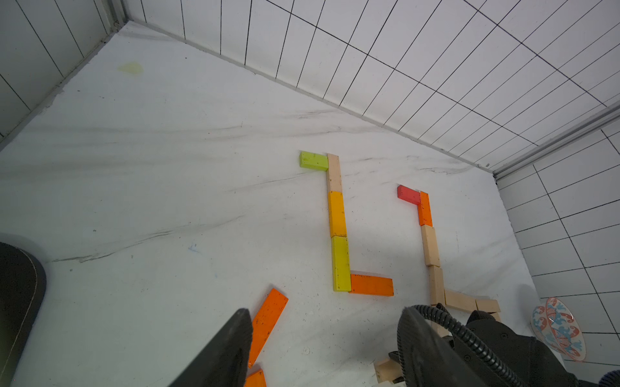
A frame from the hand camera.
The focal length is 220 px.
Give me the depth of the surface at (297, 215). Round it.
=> Approx. 0.41 m.
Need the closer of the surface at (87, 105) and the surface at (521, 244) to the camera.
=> The surface at (87, 105).
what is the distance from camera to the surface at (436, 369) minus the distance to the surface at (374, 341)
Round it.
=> Approx. -0.30 m.
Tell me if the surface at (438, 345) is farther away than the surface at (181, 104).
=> No.
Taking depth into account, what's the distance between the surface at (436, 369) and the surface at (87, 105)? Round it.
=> Approx. 0.52 m.
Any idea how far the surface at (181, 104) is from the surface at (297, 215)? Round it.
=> Approx. 0.29 m.
